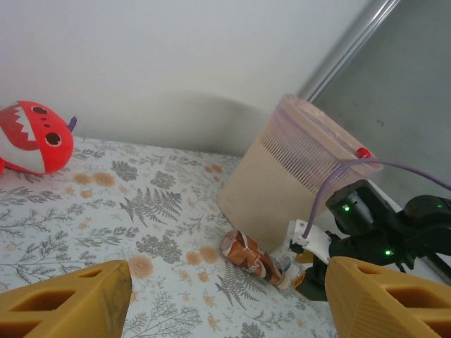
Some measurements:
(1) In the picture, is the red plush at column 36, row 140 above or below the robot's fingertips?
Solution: above
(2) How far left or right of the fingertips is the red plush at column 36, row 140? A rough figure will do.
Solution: left by 11 in
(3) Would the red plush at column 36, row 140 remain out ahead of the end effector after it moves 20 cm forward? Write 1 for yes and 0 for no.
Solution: 1
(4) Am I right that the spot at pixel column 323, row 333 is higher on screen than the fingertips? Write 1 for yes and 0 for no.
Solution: 0
